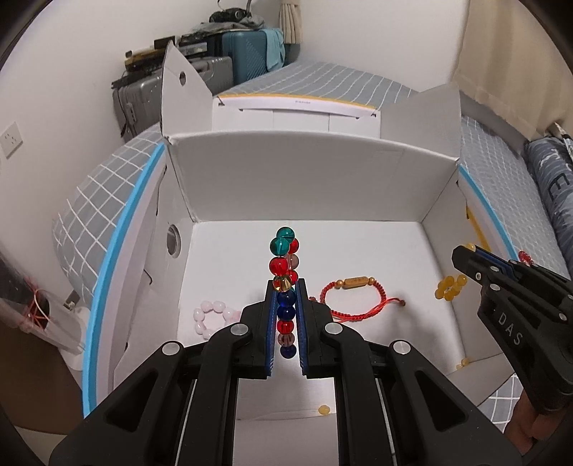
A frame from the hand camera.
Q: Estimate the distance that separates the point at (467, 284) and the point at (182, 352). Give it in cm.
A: 28.3 centimeters
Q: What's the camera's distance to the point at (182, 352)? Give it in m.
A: 0.060 meters
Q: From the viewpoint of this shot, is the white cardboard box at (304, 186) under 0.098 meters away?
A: no
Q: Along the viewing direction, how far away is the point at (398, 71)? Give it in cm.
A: 78.0 centimeters
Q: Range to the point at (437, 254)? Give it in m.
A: 0.251 meters
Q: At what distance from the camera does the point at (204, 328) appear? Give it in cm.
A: 18.3 centimeters
